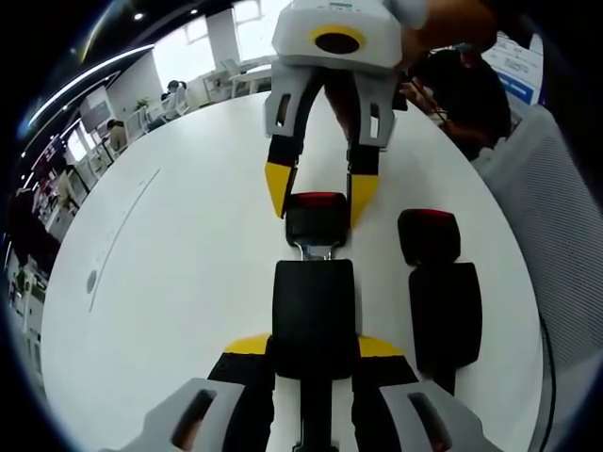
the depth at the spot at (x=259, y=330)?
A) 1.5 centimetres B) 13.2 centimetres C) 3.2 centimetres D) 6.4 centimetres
B)
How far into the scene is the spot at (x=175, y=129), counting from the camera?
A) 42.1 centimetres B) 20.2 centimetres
A)
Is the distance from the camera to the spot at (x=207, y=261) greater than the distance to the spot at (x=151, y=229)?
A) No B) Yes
A)
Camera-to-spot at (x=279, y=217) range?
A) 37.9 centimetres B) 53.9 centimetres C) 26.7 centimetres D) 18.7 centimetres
D)
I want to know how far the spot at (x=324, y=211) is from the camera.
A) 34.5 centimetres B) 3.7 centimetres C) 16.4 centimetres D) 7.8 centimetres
C)
